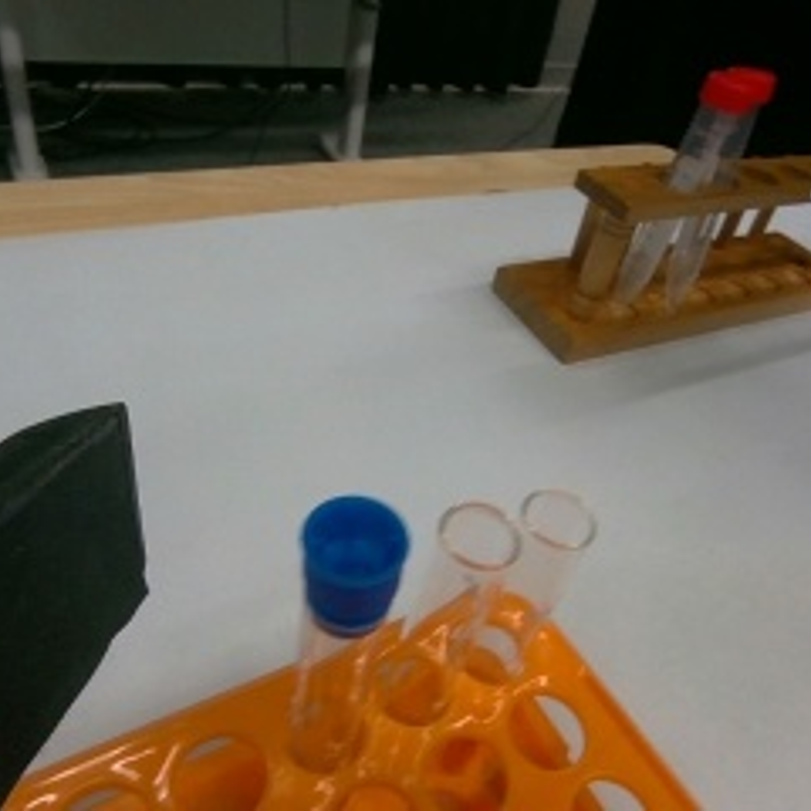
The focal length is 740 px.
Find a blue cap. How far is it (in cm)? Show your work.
Position in the image: (353, 535)
Edges: (354, 498), (354, 633)
Span in pixels = 633 − 498 = 135 px
True span ≈ 2.1 cm
Distance from the camera = focal length × true span / span in pixels = 740 × 2.1 / 135 = 11.5 cm
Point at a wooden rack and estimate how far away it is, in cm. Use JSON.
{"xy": [765, 278], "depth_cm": 44.4}
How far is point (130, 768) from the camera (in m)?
0.143
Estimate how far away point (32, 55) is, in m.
1.463
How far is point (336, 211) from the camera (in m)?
0.432
